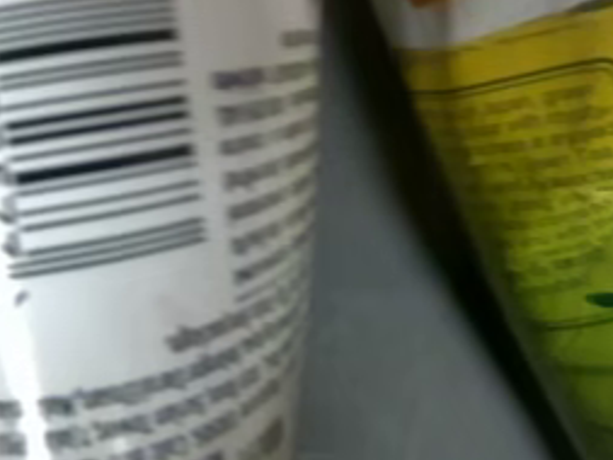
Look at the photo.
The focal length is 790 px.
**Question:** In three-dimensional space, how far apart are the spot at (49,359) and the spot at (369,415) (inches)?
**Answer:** Approximately 4 inches.

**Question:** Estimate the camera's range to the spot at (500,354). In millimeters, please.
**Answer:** 154 millimeters from the camera.

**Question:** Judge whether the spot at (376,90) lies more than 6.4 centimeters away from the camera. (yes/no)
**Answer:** yes

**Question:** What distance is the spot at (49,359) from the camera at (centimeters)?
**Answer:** Around 6 centimeters.

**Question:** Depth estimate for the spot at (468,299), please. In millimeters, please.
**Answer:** Estimated at 151 millimeters.

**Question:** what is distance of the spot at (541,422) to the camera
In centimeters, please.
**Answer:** I'd say 16 centimeters.

